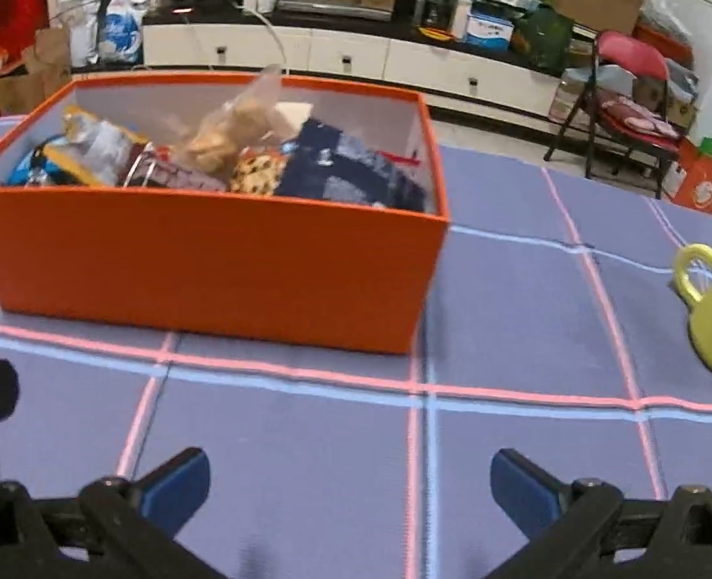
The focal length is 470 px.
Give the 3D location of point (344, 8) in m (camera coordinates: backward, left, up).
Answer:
(-1.346, 0.038, 0.902)

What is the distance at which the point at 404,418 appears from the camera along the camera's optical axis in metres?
0.257

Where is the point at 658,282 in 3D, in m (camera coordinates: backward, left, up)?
(-0.390, -0.285, 0.013)

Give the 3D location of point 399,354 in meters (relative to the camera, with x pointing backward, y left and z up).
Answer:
(-0.289, -0.027, -0.039)

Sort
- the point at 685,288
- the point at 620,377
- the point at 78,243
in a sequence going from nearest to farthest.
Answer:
1. the point at 78,243
2. the point at 620,377
3. the point at 685,288

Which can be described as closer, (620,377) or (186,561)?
(186,561)

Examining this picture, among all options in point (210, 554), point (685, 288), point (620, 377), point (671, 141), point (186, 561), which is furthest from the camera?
point (671, 141)

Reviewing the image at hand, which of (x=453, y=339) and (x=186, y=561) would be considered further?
(x=453, y=339)

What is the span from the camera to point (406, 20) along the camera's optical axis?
4.647 feet

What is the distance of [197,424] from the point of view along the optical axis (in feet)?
0.776

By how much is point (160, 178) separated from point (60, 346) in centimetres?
12.2

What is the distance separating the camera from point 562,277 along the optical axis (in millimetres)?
369

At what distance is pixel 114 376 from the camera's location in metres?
0.250

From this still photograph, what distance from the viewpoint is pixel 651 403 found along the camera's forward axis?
0.936 ft

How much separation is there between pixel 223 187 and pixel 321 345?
0.110 metres

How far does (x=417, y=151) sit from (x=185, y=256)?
18.0cm

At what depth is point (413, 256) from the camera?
23.3 cm

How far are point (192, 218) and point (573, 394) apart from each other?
24.9 cm

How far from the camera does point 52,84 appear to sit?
4.219ft

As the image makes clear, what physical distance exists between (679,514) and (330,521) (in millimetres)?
176

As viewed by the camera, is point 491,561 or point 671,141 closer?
point 491,561

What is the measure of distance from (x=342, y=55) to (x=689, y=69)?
128.2cm

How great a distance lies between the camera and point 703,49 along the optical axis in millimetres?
1267
